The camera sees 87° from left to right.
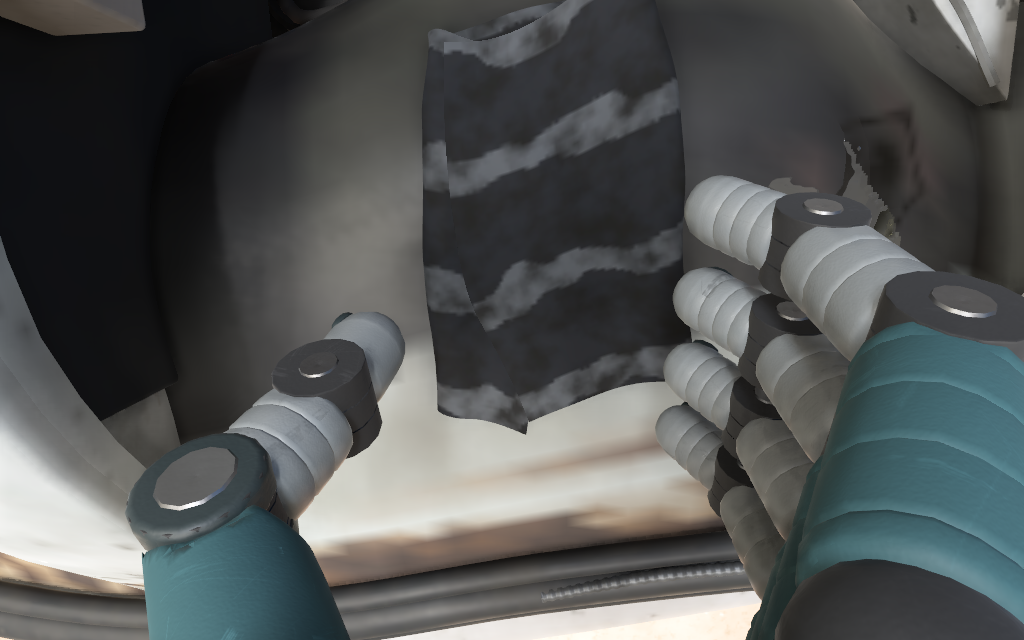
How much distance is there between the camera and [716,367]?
135 mm

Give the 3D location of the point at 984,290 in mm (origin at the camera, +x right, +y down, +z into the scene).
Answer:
(64, -4, 73)

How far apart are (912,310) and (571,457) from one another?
161 millimetres

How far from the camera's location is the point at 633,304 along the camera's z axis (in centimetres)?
19.4

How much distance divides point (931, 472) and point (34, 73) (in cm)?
21.9

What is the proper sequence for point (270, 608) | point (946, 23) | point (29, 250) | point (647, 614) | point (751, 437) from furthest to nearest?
point (647, 614)
point (946, 23)
point (29, 250)
point (751, 437)
point (270, 608)

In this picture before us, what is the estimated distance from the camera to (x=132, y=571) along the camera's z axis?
181 mm

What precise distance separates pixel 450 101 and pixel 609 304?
0.088 metres

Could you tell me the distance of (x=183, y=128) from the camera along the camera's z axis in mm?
206

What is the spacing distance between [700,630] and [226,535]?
4.014 ft

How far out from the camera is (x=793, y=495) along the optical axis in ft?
0.345

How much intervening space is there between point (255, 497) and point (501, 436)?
130mm

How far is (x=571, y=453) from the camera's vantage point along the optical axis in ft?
0.714

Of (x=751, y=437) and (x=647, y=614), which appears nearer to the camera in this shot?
(x=751, y=437)

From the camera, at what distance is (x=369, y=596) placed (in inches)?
9.36

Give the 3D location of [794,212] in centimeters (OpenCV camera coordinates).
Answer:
(5.2, -2.0, 9.9)

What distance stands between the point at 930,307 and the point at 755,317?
0.137 feet

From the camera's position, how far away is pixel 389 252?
0.628ft

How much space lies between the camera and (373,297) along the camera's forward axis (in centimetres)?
19.8

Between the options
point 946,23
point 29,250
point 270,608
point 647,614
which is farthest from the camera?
point 647,614

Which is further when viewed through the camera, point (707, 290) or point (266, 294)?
point (266, 294)

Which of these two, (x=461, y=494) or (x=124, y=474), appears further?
(x=461, y=494)

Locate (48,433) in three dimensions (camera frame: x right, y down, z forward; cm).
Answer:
(-9.9, 2.4, 11.6)
